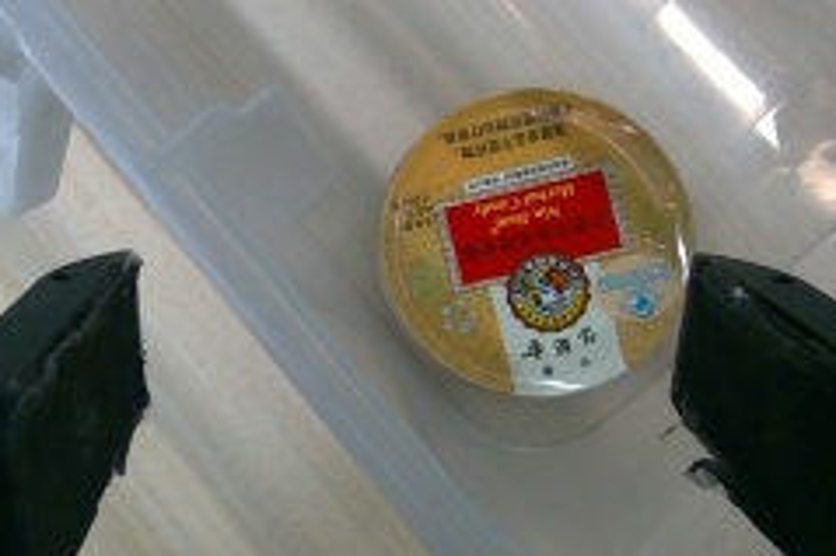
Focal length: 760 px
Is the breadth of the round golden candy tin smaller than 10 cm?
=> yes
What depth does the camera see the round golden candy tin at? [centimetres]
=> It's about 16.8 cm away.
